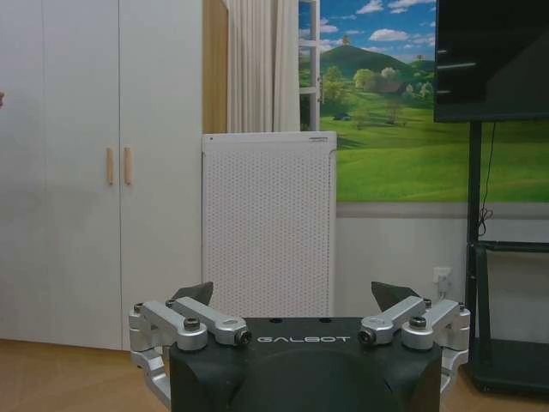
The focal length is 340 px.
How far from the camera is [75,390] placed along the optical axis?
1374 mm

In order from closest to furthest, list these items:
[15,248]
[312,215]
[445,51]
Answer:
[312,215] < [445,51] < [15,248]

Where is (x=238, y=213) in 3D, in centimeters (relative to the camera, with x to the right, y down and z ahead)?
(-15.6, 0.8, 139.2)

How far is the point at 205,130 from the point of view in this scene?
1485 millimetres

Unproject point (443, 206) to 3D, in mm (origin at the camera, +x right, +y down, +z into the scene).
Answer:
(875, -26, 1755)

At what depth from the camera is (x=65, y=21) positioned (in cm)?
152.7

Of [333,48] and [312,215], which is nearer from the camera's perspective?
[312,215]

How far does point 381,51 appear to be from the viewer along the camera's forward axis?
5.819 ft

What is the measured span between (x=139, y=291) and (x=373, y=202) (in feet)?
4.13

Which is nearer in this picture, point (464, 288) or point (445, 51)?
point (445, 51)

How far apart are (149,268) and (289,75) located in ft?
3.83

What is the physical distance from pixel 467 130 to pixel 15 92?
223.0cm

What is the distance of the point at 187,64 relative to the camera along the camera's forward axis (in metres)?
1.44

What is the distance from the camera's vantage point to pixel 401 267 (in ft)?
5.94

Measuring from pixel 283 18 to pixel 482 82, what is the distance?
1002mm

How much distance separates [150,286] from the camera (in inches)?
60.09

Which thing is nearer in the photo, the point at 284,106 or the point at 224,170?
the point at 224,170

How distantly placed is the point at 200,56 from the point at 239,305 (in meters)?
1.07

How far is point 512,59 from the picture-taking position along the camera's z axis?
56.91 inches

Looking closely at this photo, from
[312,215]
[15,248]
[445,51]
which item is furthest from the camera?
[15,248]

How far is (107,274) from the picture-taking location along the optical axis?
1557 mm

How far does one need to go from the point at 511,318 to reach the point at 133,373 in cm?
187.2

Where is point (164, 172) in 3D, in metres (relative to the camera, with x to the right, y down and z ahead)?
(-0.493, -0.174, 1.485)
